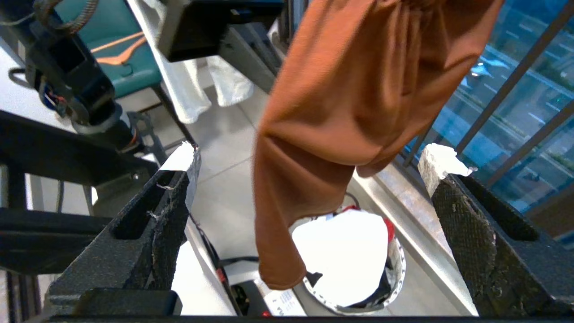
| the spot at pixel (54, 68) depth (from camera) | 38.1 cm |
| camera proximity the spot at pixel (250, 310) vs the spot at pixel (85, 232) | the spot at pixel (85, 232) |
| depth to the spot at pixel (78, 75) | 41.4 cm |
